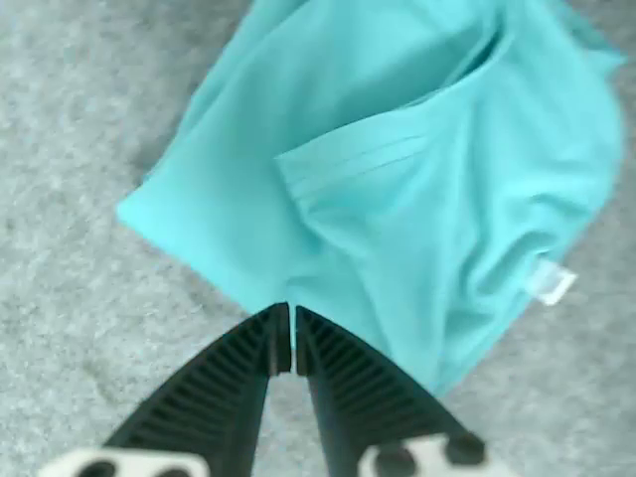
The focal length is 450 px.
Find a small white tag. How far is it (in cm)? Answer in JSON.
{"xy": [551, 280], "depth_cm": 19.5}
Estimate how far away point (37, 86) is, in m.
0.190
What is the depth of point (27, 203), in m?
0.201
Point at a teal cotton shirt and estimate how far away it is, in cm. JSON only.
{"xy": [376, 163], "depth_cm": 18.4}
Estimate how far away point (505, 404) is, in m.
0.211
